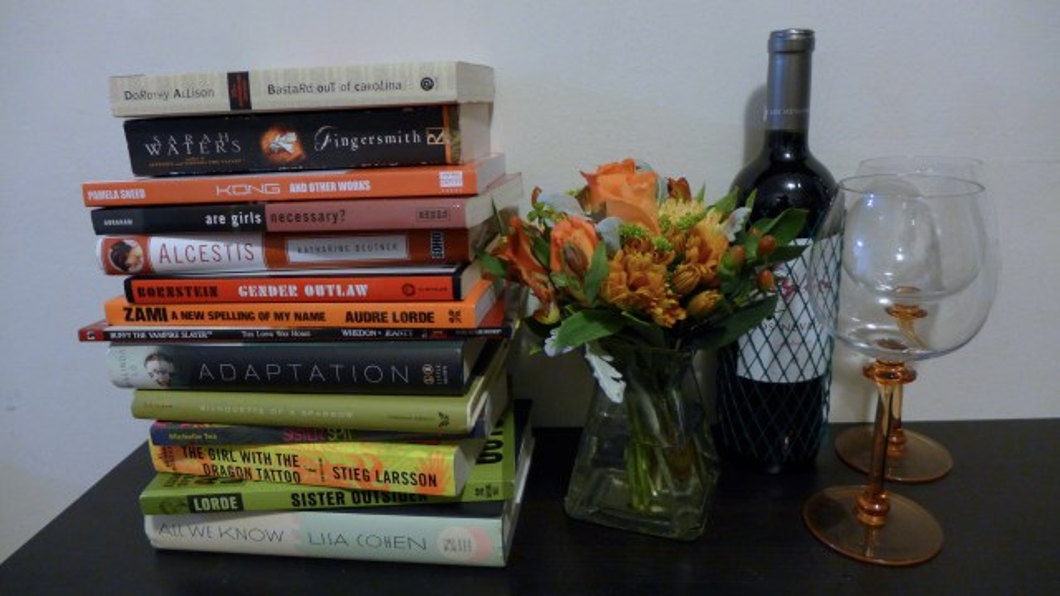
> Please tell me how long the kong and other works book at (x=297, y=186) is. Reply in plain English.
About 24.6 cm.
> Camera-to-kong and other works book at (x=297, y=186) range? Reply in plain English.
The camera is 53.7 cm from the kong and other works book at (x=297, y=186).
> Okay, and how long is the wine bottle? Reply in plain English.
28.7 cm or so.
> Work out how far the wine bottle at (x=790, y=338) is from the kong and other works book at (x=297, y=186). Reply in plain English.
approx 32.2 cm
